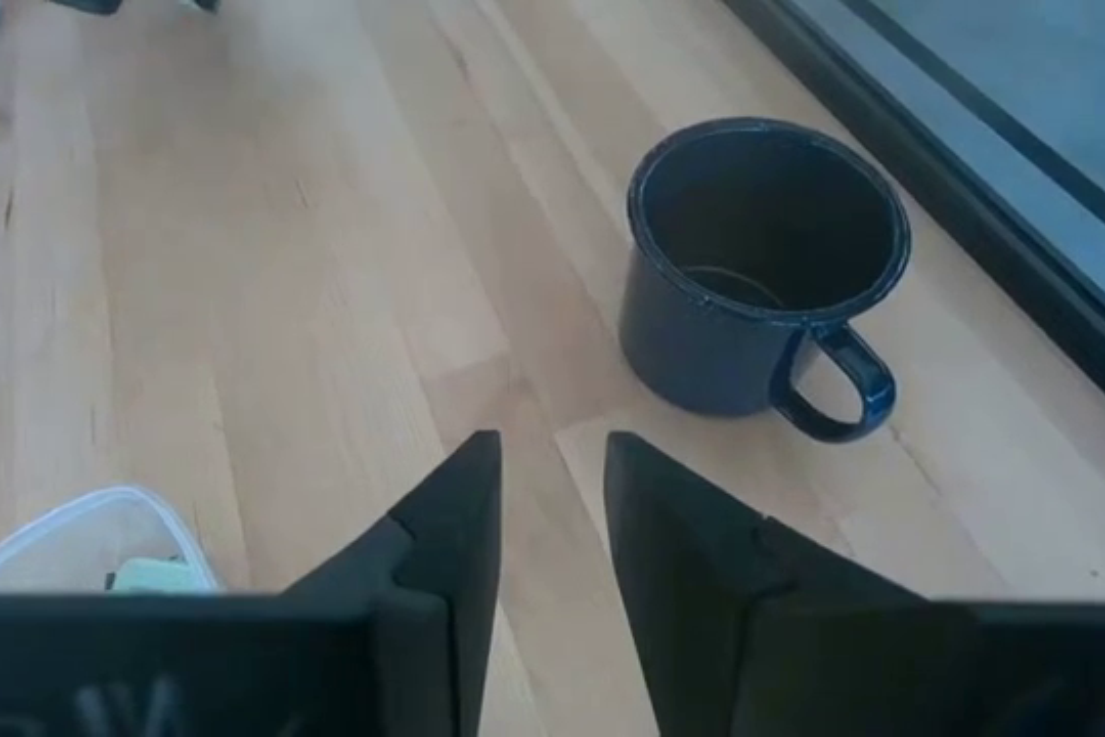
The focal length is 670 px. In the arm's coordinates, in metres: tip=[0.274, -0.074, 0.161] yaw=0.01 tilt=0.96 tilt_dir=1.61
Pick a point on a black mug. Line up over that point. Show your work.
Black mug: pixel (766, 267)
Where the gripper would land: (539, 675)
Offset right in the picture ≈ 0.115 m
Offset up in the picture ≈ 0.172 m
Picture right, in the arm's axes = (cos(yaw), sin(yaw)) = (cos(0.01), sin(0.01)) = (1.000, 0.010)
Picture up, in the arm's axes = (-sin(yaw), cos(yaw)) = (-0.010, 1.000)
Move = offset right × picture right + offset up × picture up = 0.115 × (1.000, 0.010) + 0.172 × (-0.010, 1.000) = (0.113, 0.173) m
New position = tip + move = (0.274, -0.074) + (0.113, 0.173) = (0.387, 0.099) m
Distance to move = √(0.113² + 0.173²) = 0.207 m
Already lined up (within 0.02 m)? 0.207 ≥ 0.02, so no
